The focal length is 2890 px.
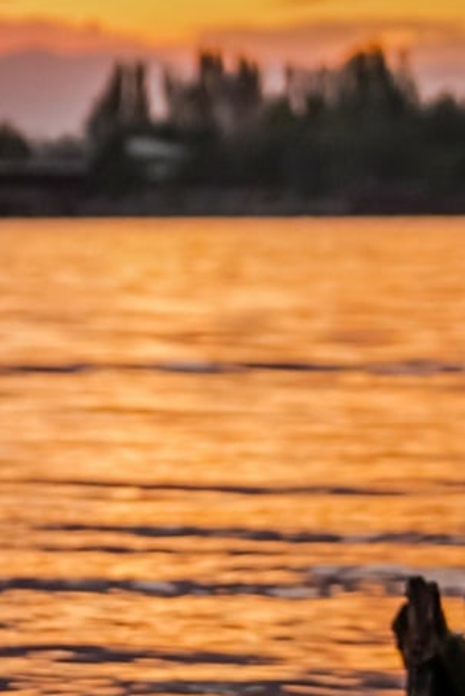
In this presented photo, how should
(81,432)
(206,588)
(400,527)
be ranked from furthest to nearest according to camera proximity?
1. (81,432)
2. (400,527)
3. (206,588)

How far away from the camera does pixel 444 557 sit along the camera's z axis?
128 ft

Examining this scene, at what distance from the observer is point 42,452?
190 ft

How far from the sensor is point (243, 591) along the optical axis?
3522 centimetres

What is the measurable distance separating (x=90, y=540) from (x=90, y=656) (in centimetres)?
1173

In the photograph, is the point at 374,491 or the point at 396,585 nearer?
the point at 396,585

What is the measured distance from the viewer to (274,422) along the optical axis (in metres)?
65.3

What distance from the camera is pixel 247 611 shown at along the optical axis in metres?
33.6

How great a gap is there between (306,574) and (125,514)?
8.97m

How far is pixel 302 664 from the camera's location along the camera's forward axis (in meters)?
29.4

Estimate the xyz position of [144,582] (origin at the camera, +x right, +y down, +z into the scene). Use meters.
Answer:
(-1.10, 2.94, 36.27)

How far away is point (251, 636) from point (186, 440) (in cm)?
2866

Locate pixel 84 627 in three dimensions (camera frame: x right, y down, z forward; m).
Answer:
(-1.66, 3.13, 32.34)

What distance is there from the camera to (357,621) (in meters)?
32.8

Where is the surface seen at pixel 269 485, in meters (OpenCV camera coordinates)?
(0.65, 2.40, 50.40)

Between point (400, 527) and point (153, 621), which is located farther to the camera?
point (400, 527)

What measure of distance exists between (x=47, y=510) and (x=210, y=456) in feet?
33.3

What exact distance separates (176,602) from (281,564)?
4197 mm

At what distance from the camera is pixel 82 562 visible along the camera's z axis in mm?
38780

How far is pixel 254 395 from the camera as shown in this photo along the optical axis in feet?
245

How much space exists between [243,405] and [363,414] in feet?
14.5

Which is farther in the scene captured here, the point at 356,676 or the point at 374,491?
the point at 374,491

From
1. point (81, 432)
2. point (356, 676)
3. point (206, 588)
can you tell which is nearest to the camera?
point (356, 676)
